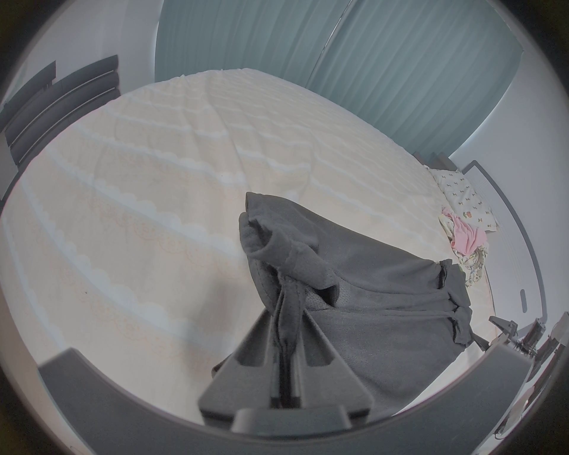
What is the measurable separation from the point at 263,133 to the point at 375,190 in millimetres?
252

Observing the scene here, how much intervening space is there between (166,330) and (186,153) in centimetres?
19.0

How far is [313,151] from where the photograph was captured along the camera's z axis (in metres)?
0.274

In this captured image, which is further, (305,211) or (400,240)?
(400,240)

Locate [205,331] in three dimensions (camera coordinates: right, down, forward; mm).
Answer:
(-56, 74, 89)

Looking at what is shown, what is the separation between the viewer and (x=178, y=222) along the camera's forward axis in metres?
0.121

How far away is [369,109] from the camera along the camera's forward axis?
1.049 m

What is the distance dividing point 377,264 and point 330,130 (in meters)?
0.400

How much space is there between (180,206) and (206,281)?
7.5 centimetres

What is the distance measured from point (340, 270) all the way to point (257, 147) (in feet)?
0.679

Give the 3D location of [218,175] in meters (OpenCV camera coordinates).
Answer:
(-0.074, -0.059, 0.161)

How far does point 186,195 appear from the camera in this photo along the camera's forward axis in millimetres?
136

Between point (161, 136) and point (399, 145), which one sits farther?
point (399, 145)

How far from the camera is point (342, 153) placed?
33.1 cm

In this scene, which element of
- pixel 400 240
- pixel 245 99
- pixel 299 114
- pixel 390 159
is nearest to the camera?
pixel 400 240

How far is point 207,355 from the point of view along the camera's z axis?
0.081 meters

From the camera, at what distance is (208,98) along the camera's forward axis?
269 millimetres

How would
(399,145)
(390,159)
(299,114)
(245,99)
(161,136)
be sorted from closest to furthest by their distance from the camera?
(161,136), (245,99), (299,114), (390,159), (399,145)

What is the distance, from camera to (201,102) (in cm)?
24.4

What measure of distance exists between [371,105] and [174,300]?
1.692 m

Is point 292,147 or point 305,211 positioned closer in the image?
point 305,211

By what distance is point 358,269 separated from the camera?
0.176 m

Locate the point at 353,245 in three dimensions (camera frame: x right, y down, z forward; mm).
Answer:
(90, 22, 188)
